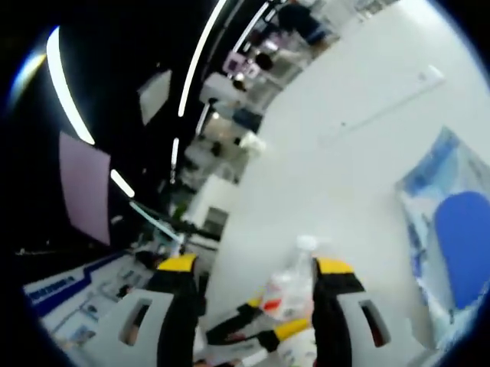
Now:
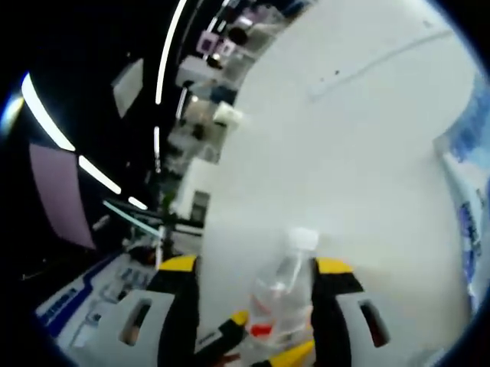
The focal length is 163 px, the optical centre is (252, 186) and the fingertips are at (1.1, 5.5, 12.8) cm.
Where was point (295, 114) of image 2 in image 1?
[309, 154]
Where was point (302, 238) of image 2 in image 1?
[305, 244]
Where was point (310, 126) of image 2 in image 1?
[319, 166]
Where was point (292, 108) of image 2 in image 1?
[308, 149]
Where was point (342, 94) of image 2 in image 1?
[346, 141]
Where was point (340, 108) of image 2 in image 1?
[343, 154]
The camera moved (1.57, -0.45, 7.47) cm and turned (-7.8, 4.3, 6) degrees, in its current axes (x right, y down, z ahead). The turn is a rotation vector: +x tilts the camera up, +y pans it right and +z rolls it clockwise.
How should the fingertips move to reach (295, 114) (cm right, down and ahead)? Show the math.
Match in image 1: (309, 154)
Lens distortion: too large to triangulate
Estimated depth ≈ 24.9 cm
Right of the camera ≈ 7.1 cm
Down from the camera ≈ -12.2 cm
From the fingertips = (right, down, depth) - fingertips = (7.1, -12.2, 24.9) - (1.1, 5.5, 12.8) = (6.0, -17.7, 12.1) cm
Would the fingertips close on that exact spot? no
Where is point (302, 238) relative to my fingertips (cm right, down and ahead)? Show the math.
Match in image 1: (305, 244)
Lens distortion: too large to triangulate
Estimated depth ≈ 13.7 cm
Right of the camera ≈ 4.5 cm
Down from the camera ≈ 4.7 cm
From the fingertips = (right, down, depth) - fingertips = (4.5, 4.7, 13.7) - (1.1, 5.5, 12.8) = (3.4, -0.8, 0.9) cm
Would the fingertips close on that exact spot? maybe
